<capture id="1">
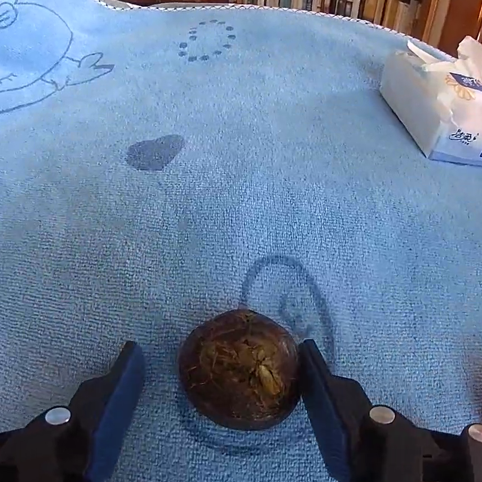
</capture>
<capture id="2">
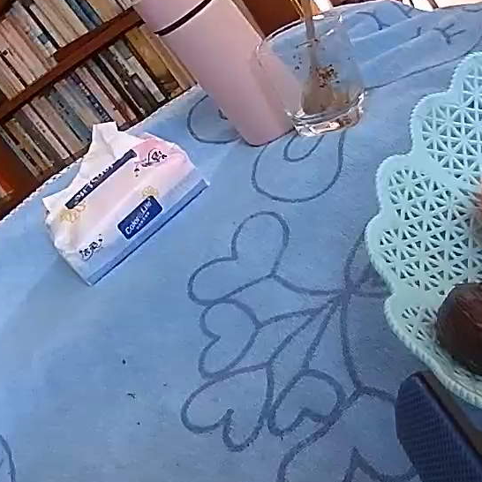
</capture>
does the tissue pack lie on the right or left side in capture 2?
left
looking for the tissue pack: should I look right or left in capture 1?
right
